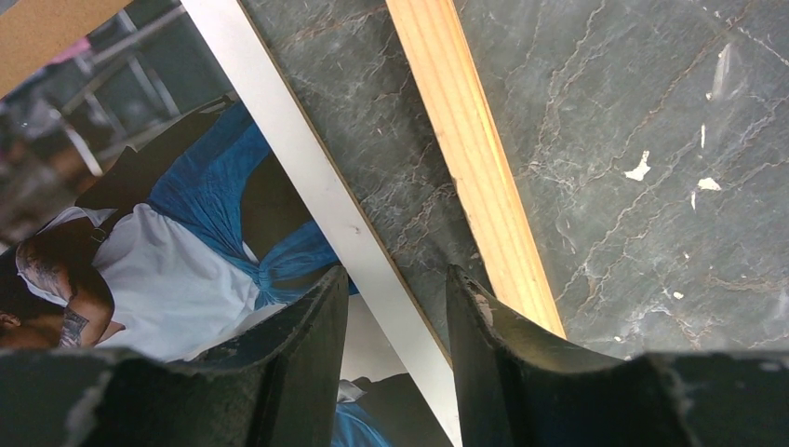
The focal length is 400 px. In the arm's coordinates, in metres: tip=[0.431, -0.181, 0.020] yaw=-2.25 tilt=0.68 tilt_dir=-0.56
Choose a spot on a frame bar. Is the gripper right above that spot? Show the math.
Frame bar: at (484, 187)
Going straight down, the gripper lands at: (395, 273)
Offset right in the picture ≈ 0.030 m
Offset up in the picture ≈ 0.034 m
Picture right, in the arm's axes = (cos(yaw), sin(yaw)) = (cos(-2.25), sin(-2.25)) = (-0.628, -0.778)
Picture up, in the arm's axes = (-sin(yaw), cos(yaw)) = (0.778, -0.628)
Move = offset right · picture right + offset up · picture up = 0.030 · (-0.628, -0.778) + 0.034 · (0.778, -0.628) = (0.008, -0.045) m
Target = tip + move = (0.431, -0.181) + (0.008, -0.045) = (0.439, -0.226) m
Distance to move = √(0.008² + (-0.045)²) = 0.046 m
Lined up (within 0.02 m)? 0.046 ≥ 0.02, so no
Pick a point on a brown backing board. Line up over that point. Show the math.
Brown backing board: at (46, 33)
Going straight down, the gripper lands at: (395, 273)
Offset right in the picture ≈ -0.120 m
Offset up in the picture ≈ 0.086 m
Picture right, in the arm's axes = (cos(yaw), sin(yaw)) = (cos(-2.25), sin(-2.25)) = (-0.628, -0.778)
Picture up, in the arm's axes = (-sin(yaw), cos(yaw)) = (0.778, -0.628)
Move = offset right · picture right + offset up · picture up = -0.120 · (-0.628, -0.778) + 0.086 · (0.778, -0.628) = (0.142, 0.039) m
Target = tip + move = (0.431, -0.181) + (0.142, 0.039) = (0.573, -0.142) m
Distance to move = √(0.142² + 0.039²) = 0.147 m
Lined up to begin with (within 0.02 m)? 0.147 ≥ 0.02, so no
